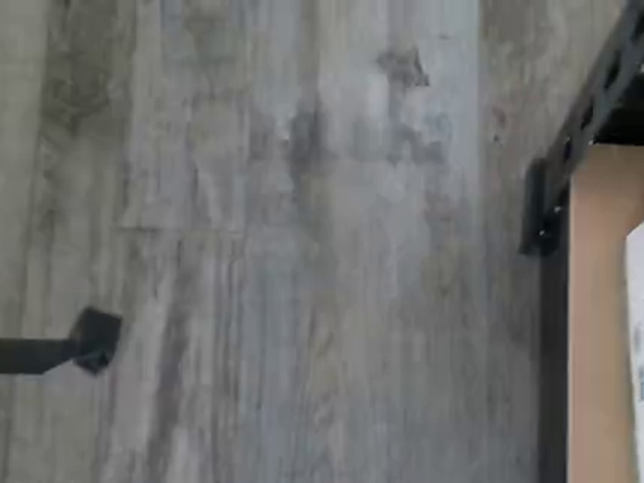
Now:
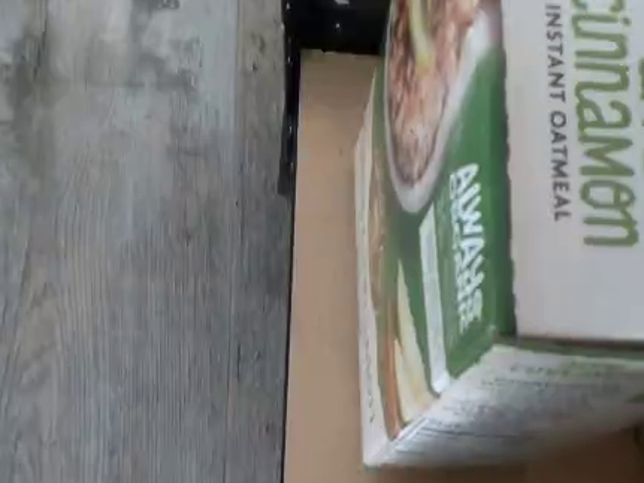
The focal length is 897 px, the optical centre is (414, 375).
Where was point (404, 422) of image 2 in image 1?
out of view
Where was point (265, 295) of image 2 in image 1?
[510, 344]
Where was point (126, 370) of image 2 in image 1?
[397, 410]
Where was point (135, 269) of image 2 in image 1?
[401, 323]
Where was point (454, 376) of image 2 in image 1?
out of view
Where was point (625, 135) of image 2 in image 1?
out of view
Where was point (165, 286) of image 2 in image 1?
[426, 337]
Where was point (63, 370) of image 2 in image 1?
[346, 410]
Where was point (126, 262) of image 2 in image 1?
[393, 316]
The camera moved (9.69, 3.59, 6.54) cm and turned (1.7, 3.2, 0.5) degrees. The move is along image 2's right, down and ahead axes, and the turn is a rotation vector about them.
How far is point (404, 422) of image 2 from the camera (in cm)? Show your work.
Same point in image 1: out of view, so can't triangulate
Depth ≈ 23.6 cm
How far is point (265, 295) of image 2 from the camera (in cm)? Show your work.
Same point in image 1: (510, 344)
Lens distortion: small
Without the rotation = (510, 344) rotated by (-1.7, -3.2, -0.5) degrees = (459, 370)
Parallax in x = 459 - 265 = 194 px
Pixels from centre = 459 - 414 = 45 px
Depth = (focal length × move right - pixels from centre × move ahead) / parallax = (897 × 9.69 - 45 × 6.54) / 194 = (8691.93 - 294.3) / 194 = 8397.63 / 194 = 43.3 cm
